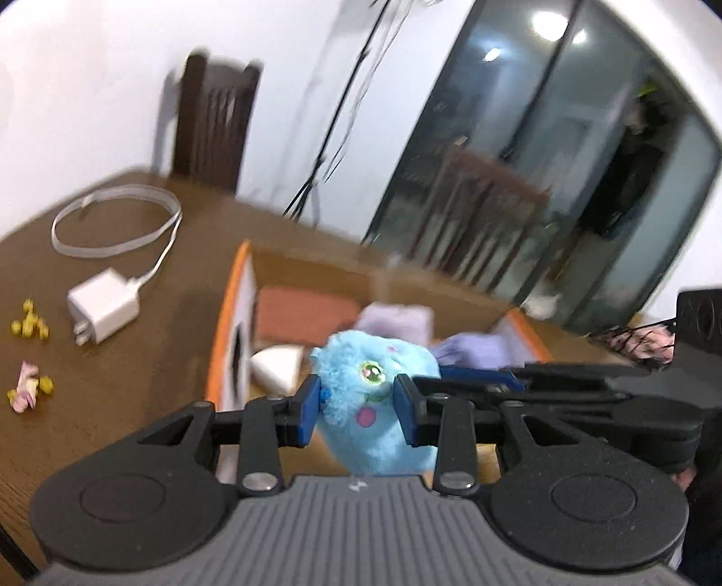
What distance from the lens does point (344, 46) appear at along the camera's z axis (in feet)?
4.399

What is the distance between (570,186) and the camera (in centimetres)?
173.8

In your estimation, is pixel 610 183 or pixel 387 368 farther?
pixel 610 183

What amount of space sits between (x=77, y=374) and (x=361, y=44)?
178.2 centimetres

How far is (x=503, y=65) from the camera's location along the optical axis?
141.4cm

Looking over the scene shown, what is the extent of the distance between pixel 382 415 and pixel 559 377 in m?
0.104

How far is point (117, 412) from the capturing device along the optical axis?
0.185 metres

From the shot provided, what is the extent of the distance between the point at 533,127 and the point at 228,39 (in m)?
1.671

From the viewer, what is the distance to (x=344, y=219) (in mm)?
1899

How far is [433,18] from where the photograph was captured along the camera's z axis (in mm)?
1223

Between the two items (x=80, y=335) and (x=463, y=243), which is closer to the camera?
(x=80, y=335)

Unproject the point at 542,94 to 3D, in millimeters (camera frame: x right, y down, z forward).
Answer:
(1033, -1160, 1427)

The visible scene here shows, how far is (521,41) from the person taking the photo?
1.305m

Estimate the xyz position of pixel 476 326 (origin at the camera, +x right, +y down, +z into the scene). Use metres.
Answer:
(0.148, 0.032, 0.407)

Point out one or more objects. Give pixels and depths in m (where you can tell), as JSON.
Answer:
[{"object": "wooden table", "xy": [113, 397], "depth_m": 0.192}, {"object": "coiled cable", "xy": [118, 225]}, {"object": "fluffy blue plush toy", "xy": [377, 397], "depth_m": 0.148}, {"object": "white charger", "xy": [102, 310], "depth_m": 0.213}]

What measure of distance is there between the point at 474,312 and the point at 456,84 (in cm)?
168.4

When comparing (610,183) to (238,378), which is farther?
(610,183)

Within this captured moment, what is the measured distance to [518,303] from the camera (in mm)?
2194
